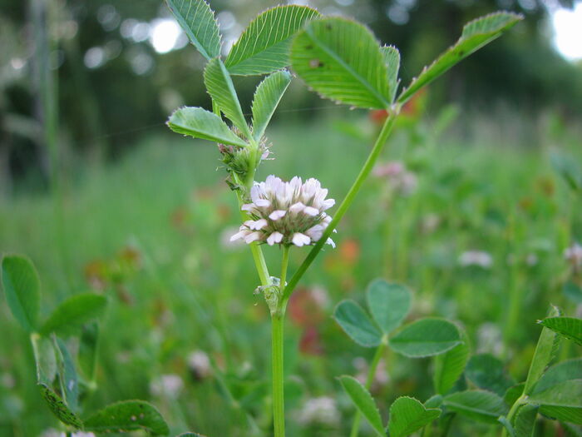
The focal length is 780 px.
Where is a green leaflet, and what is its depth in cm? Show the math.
Pixel: (464, 48)
Edges: (397, 98), (514, 13)
Size in pixels = √((514 − 397)² + (98 − 13)²) = 145 px
Actual size ≈ 2.0 cm
Distance from the camera = focal length × actual size ÷ size in pixels = 780 × 2.0 ÷ 145 = 10.8 cm
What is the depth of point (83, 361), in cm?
15.5
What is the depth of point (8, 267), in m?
0.14
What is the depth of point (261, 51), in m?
0.13
